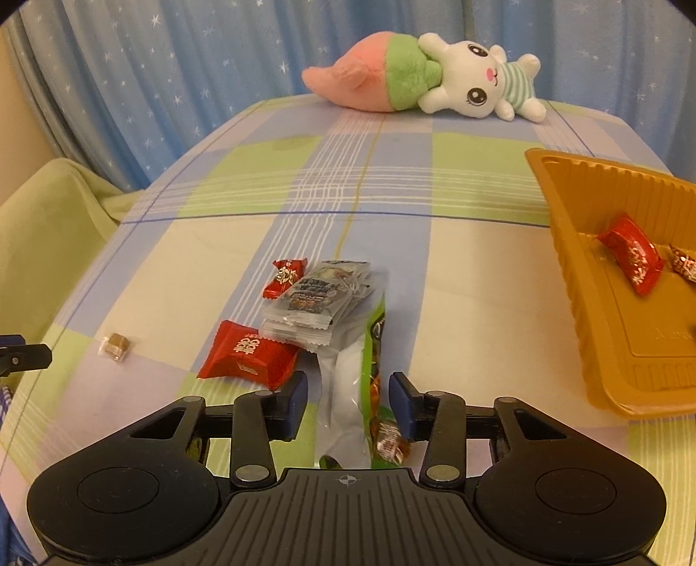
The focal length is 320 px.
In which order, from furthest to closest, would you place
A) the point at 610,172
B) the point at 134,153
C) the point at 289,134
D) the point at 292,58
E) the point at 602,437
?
the point at 134,153 → the point at 292,58 → the point at 289,134 → the point at 610,172 → the point at 602,437

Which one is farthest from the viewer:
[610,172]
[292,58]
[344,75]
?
[292,58]

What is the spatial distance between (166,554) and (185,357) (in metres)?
0.212

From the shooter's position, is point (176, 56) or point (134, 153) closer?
point (176, 56)

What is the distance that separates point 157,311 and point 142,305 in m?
0.026

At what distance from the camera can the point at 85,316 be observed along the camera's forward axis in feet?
0.914

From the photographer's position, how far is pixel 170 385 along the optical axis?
0.684ft

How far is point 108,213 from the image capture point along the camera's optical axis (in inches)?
37.67

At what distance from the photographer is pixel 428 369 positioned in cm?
18.6

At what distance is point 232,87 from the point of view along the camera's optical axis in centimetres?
66.7

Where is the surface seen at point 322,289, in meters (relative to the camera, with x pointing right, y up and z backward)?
(-0.015, 0.007, -0.195)

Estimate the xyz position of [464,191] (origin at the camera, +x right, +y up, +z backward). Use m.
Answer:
(0.112, 0.105, -0.285)

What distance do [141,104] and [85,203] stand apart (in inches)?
17.11

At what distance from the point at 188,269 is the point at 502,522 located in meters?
0.312

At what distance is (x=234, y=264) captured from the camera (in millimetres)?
276

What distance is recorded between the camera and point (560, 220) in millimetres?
155

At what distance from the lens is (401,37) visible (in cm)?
35.2

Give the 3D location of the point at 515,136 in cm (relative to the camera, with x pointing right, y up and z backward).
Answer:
(22.1, 21.7, -34.8)

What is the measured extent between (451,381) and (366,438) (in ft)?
0.218

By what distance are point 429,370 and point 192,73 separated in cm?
91.3

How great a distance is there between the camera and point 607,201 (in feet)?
0.663

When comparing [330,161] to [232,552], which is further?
[330,161]

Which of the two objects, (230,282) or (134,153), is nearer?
(230,282)
